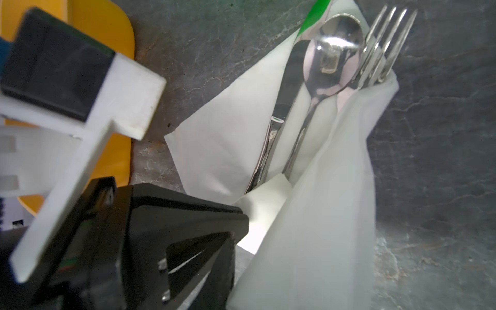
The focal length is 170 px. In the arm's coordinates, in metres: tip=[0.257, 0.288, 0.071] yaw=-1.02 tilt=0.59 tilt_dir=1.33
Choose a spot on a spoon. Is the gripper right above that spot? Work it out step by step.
Spoon: at (333, 55)
Going straight down, the gripper lands at: (277, 209)
Gap right in the image ≈ 0.041 m
Gap up in the image ≈ 0.109 m
Image right, in the arm's axes = (cos(yaw), sin(yaw)) = (cos(-1.02), sin(-1.02)) = (0.523, -0.852)
Image up, in the arm's axes = (-sin(yaw), cos(yaw)) = (0.852, 0.523)
Move = gap right · image right + gap up · image up = 0.041 · (0.523, -0.852) + 0.109 · (0.852, 0.523) = (0.114, 0.022) m
New position = tip + move = (0.257, 0.288) + (0.114, 0.022) = (0.371, 0.310) m
Distance to move = √(0.114² + 0.022²) = 0.116 m
Lined up (within 0.02 m)? 0.116 ≥ 0.02, so no
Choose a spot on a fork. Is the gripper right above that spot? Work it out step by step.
Fork: at (376, 63)
Going straight down, the gripper lands at: (277, 209)
Gap right in the image ≈ 0.065 m
Gap up in the image ≈ 0.101 m
Image right, in the arm's axes = (cos(yaw), sin(yaw)) = (cos(-1.02), sin(-1.02)) = (0.523, -0.852)
Image up, in the arm's axes = (-sin(yaw), cos(yaw)) = (0.852, 0.523)
Move = gap right · image right + gap up · image up = 0.065 · (0.523, -0.852) + 0.101 · (0.852, 0.523) = (0.120, -0.003) m
New position = tip + move = (0.257, 0.288) + (0.120, -0.003) = (0.377, 0.285) m
Distance to move = √(0.120² + (-0.003)²) = 0.120 m
Lined up (within 0.02 m)? 0.120 ≥ 0.02, so no
